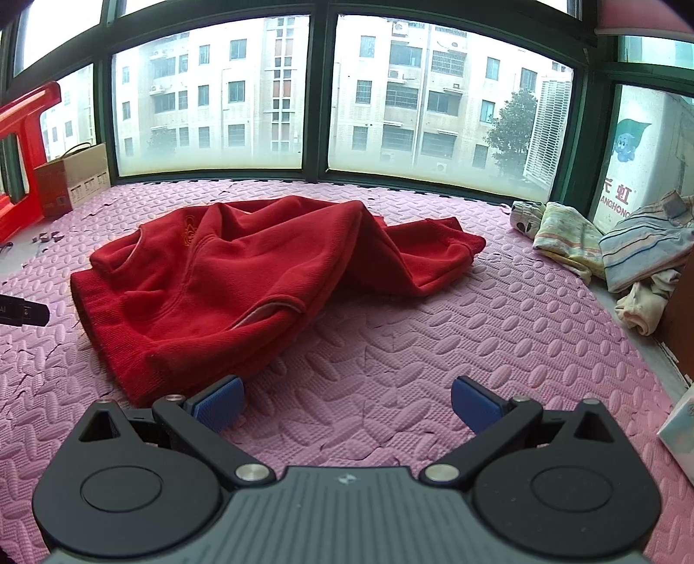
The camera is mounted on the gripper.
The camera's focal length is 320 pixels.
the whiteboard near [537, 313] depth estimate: not in the image
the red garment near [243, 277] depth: 24.4 centimeters
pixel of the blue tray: not visible
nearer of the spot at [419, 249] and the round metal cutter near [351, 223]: no round metal cutter visible
